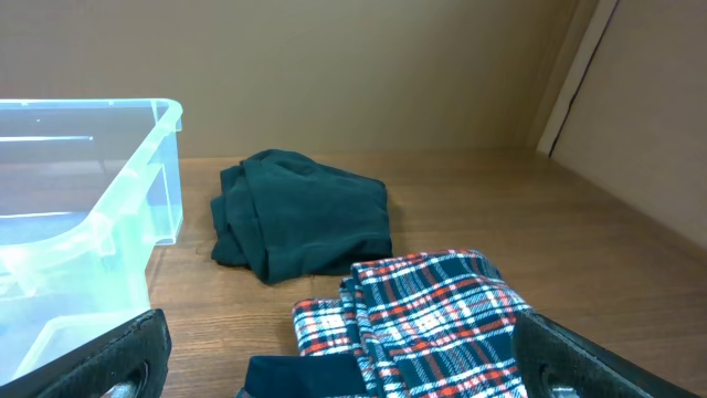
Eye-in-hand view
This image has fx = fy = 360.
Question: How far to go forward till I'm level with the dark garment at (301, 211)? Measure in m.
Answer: 0.271 metres

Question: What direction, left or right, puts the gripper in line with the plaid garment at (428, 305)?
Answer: right

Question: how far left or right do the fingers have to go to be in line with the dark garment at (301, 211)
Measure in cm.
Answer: 5.4 centimetres left

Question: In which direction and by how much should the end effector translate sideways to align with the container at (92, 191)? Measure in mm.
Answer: 301 millimetres left

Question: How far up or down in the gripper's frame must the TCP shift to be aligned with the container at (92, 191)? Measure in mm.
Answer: 93 millimetres down

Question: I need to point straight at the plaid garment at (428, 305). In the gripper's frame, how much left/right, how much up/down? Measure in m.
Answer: 0.061 metres right and 0.125 metres down

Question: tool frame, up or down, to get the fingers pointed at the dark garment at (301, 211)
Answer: down

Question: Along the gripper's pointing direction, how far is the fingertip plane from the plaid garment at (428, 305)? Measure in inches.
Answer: 6.0 inches

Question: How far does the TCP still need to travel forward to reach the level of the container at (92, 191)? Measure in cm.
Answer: 30.2 centimetres

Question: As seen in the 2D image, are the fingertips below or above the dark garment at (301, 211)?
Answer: below

